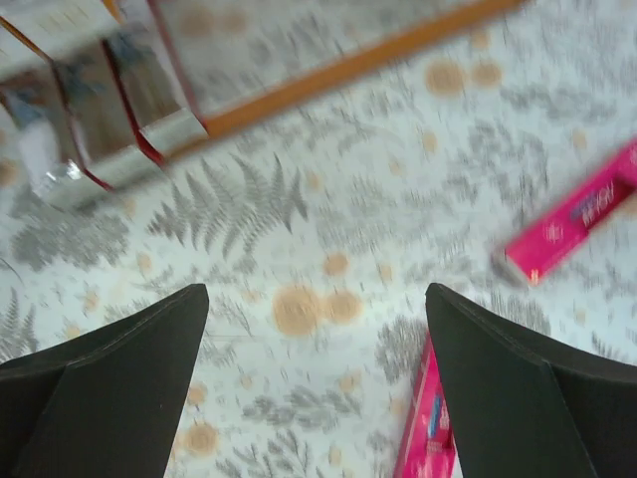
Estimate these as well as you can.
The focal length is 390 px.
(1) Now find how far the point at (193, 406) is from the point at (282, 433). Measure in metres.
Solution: 0.083
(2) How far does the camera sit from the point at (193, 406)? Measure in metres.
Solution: 0.349
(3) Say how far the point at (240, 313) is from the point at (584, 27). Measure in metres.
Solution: 0.430
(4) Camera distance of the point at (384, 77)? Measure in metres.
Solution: 0.382
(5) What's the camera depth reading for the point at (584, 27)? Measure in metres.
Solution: 0.377
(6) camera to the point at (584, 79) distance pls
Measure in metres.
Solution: 0.369
